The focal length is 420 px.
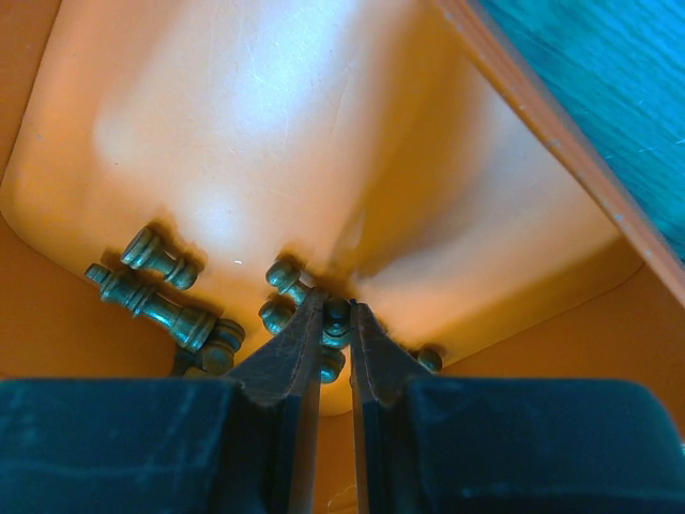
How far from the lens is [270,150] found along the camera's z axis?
5.22 inches

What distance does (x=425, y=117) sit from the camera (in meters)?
0.119

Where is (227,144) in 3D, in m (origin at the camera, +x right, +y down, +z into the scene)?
(-0.037, -0.036, 0.133)

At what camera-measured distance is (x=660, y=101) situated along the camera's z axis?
108 millimetres

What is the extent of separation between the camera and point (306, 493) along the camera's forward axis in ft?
0.278

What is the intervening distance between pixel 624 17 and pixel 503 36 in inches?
1.09

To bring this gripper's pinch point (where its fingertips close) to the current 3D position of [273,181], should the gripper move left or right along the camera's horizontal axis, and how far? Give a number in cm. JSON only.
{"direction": "left", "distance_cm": 2.1}

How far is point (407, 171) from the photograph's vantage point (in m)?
0.130

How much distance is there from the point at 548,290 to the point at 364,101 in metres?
0.093

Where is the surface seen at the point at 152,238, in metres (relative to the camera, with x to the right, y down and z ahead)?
(-0.072, -0.007, 0.157)

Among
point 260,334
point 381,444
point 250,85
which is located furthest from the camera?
point 260,334

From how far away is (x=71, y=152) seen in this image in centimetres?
14.4

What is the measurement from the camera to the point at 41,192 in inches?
6.20

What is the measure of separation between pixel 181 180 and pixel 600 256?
144 mm

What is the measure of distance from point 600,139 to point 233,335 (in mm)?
154

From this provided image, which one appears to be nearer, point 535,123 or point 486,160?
point 535,123

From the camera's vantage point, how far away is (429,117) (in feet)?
0.388

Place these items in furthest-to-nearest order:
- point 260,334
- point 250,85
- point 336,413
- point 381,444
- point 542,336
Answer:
point 336,413 > point 260,334 > point 542,336 > point 250,85 > point 381,444

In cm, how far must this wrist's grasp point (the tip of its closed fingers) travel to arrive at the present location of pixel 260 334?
5.7

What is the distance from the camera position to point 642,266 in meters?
0.137

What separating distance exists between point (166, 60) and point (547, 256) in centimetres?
13.4

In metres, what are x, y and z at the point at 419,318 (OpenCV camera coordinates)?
(0.030, 0.025, 0.169)

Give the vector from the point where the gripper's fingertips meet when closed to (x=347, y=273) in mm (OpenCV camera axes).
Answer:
(4, -12, 11)

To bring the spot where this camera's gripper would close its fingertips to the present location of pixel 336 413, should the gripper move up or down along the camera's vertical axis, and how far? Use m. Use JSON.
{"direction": "down", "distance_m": 0.065}

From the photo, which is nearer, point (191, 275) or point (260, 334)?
point (191, 275)

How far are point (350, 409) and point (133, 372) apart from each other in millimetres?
106

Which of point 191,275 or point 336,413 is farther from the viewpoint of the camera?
point 336,413
